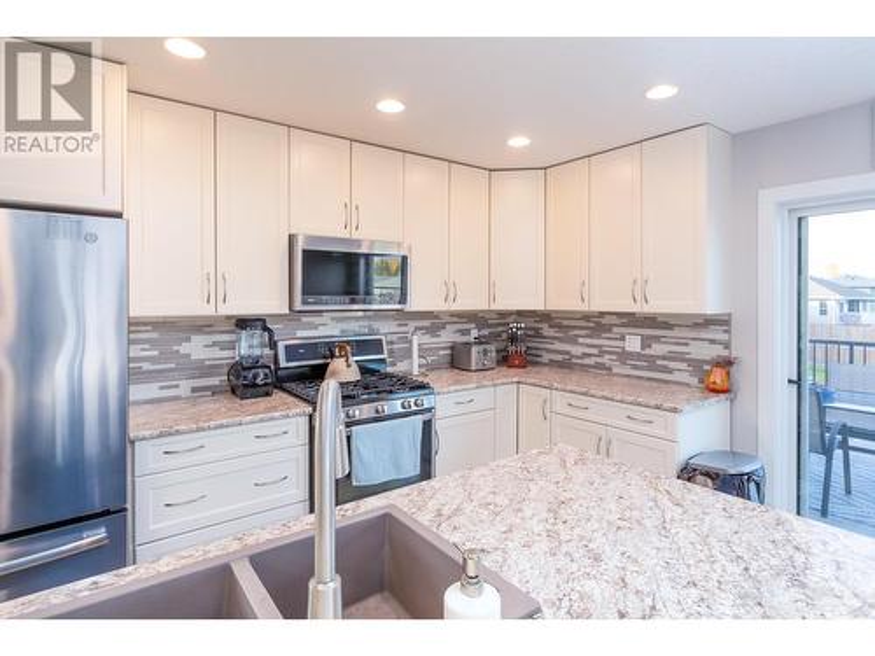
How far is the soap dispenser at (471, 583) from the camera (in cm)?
67.4
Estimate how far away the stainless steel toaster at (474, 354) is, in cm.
349.1
